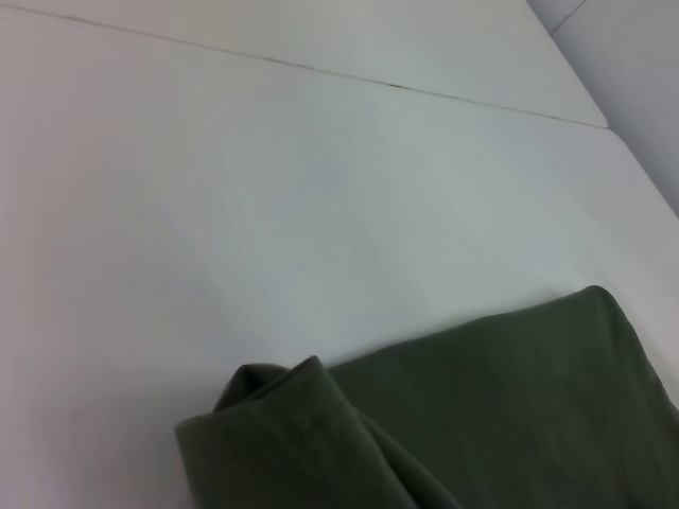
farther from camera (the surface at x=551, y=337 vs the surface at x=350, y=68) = the surface at x=350, y=68
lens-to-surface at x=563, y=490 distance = 38.5 centimeters
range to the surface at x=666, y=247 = 77.6 centimeters
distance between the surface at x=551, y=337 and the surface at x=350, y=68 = 27.3 centimeters
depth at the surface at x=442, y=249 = 48.0 centimeters
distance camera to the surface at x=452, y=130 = 60.1 centimeters
